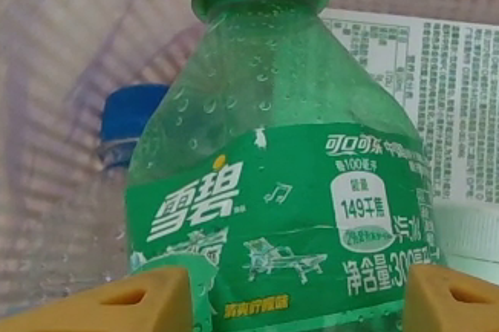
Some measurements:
<question>does the gripper need to shift left to line up with the blue cap @ (133,115)</question>
<answer>yes</answer>
<question>what depth is the blue cap @ (133,115) at
(in inches)</question>
<answer>6.9 inches</answer>
<question>Q: how far are the fingertips from the green bottle @ (283,204)? (in inches)</question>
<answer>0.6 inches</answer>
